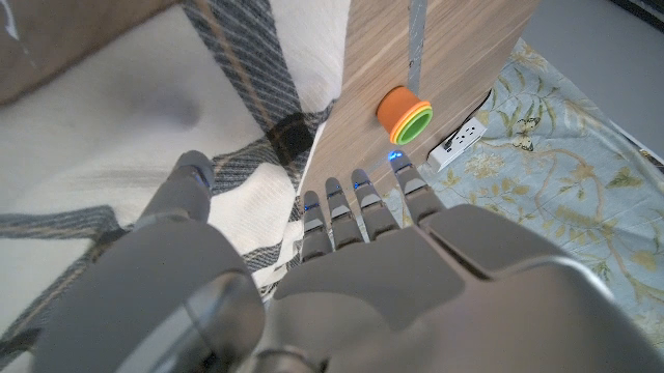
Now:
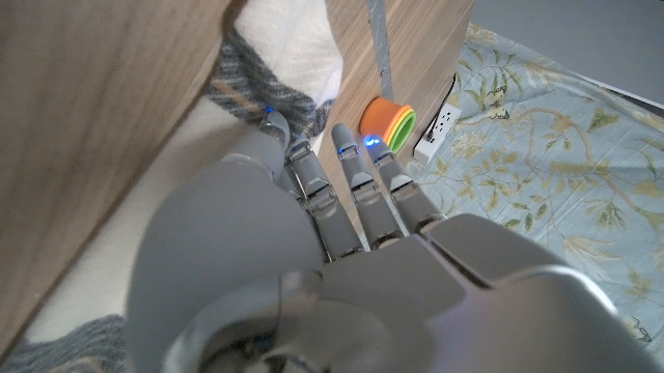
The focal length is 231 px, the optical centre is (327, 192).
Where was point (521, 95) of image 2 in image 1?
[551, 132]
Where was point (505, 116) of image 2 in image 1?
[529, 148]
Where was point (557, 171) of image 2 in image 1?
[562, 216]
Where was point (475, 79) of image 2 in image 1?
[511, 102]
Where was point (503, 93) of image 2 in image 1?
[534, 125]
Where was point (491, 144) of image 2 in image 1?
[506, 171]
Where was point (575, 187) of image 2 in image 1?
[574, 236]
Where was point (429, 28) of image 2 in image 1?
[470, 33]
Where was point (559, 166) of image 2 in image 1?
[566, 212]
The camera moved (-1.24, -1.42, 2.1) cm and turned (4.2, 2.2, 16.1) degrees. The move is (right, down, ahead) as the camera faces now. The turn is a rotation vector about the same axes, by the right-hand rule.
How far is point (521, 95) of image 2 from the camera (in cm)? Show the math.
Same point in image 1: (551, 132)
Lens distortion: small, but non-square pixels can throw off triangulation
Estimated depth ≈ 59.9 cm
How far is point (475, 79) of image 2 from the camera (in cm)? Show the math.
Same point in image 1: (511, 102)
Lens distortion: small, but non-square pixels can throw off triangulation
Estimated depth ≈ 62.7 cm
